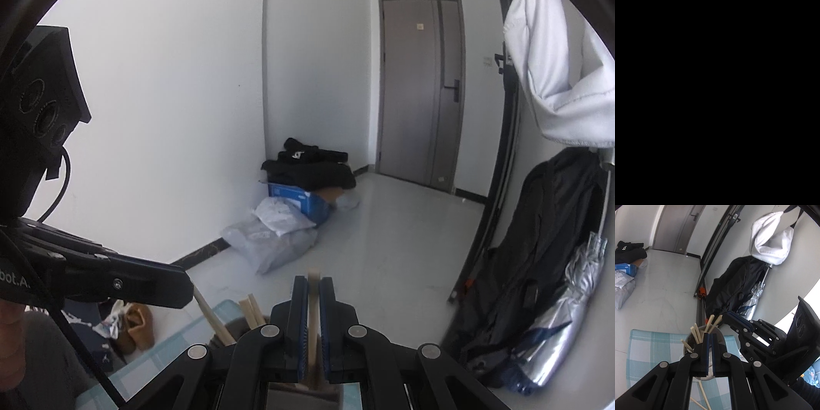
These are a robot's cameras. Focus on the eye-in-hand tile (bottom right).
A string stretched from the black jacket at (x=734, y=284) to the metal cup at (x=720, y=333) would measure 26 centimetres.
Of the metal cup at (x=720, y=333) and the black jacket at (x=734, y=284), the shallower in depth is the metal cup.
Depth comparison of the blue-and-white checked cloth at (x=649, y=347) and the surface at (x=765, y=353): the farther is the blue-and-white checked cloth at (x=649, y=347).
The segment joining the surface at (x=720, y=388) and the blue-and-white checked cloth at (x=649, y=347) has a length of 29 centimetres.
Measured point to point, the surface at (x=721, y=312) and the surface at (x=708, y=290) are 72 centimetres apart.
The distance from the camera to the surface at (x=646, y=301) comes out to 80 centimetres.
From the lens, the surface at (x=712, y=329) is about 22 centimetres away.
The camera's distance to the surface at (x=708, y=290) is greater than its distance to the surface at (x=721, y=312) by 67 centimetres.
